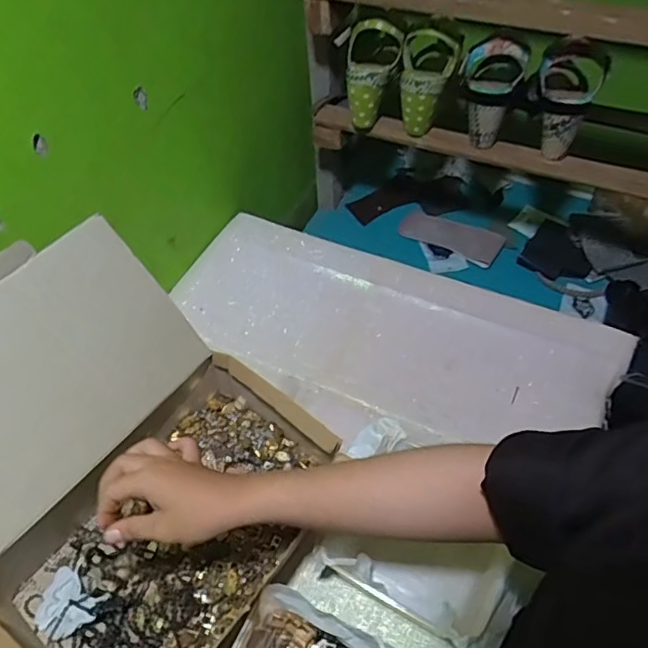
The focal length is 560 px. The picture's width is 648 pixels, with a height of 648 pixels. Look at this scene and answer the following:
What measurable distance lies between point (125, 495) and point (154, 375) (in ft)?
0.612

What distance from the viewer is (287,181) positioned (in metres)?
1.076

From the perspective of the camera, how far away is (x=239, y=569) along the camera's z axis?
0.558 metres

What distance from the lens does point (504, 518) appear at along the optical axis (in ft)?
1.291

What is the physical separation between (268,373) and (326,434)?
8.06 inches

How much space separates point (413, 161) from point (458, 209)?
15.1 centimetres

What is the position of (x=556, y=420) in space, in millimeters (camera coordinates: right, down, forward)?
(284, 119, 688)

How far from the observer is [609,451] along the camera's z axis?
332mm

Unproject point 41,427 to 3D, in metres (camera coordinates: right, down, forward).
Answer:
(-0.271, 0.099, 0.525)

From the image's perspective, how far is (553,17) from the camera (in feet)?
2.077

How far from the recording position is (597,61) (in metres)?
0.695

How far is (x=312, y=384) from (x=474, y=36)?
49.7 centimetres

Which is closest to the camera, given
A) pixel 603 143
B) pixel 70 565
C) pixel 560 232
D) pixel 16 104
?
pixel 16 104

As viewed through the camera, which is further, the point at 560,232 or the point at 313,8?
the point at 560,232

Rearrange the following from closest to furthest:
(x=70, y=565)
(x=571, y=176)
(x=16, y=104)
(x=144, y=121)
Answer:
(x=16, y=104), (x=70, y=565), (x=144, y=121), (x=571, y=176)

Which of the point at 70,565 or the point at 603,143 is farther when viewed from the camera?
the point at 603,143

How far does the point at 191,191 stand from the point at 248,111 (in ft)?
0.694

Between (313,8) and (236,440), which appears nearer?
(236,440)

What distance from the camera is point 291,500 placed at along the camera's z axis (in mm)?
415

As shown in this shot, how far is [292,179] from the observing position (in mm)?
1079

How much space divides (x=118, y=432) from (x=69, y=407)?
0.056 m

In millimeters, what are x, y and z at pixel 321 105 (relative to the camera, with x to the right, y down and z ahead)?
(-4, -345, 905)

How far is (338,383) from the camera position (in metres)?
0.730
